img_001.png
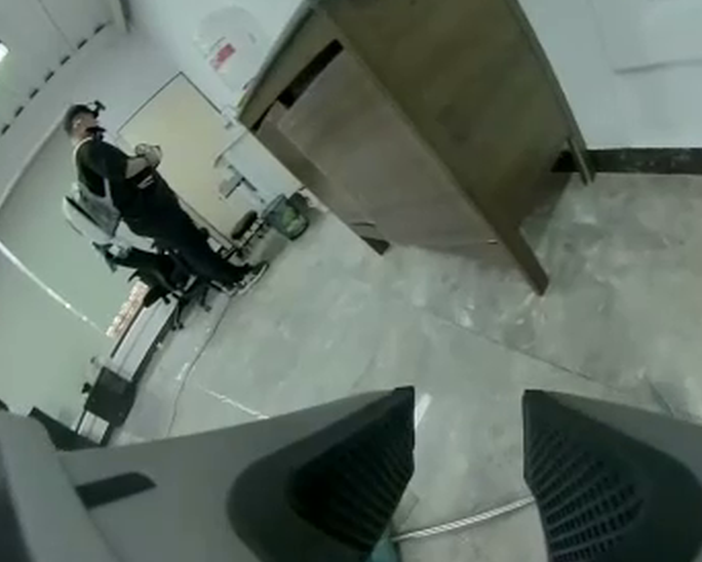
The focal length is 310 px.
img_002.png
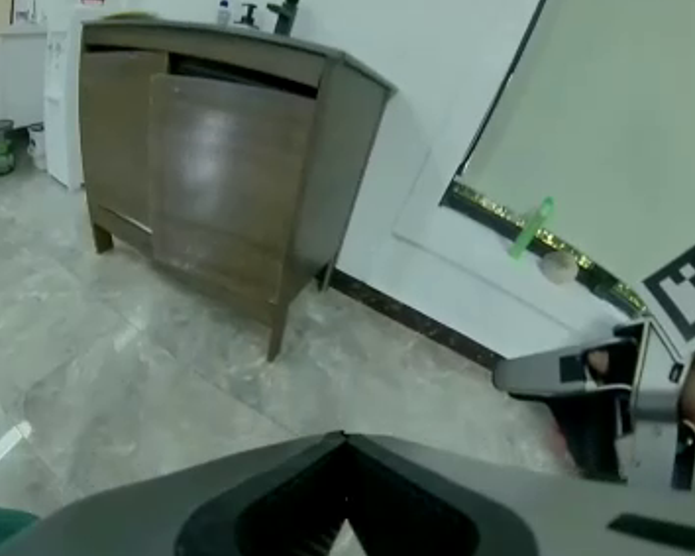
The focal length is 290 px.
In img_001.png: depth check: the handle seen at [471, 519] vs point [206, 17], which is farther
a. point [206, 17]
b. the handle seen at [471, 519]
a
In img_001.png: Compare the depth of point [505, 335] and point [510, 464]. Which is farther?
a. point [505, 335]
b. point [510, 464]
a
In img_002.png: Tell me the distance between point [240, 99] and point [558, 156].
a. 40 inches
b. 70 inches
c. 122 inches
a
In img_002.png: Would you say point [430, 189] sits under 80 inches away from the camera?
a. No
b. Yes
b
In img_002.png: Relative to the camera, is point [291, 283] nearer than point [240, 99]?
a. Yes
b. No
b
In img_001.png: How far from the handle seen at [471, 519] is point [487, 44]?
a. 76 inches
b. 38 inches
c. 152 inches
b
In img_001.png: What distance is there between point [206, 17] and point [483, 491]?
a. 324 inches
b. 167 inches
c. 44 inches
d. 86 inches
d
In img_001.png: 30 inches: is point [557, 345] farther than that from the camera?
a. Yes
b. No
b
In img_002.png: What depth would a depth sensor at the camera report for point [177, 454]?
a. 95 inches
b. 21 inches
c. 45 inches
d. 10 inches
b
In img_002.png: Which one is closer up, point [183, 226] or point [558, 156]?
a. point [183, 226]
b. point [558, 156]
a
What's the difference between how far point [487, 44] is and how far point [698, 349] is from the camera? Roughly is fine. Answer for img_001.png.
6 inches.
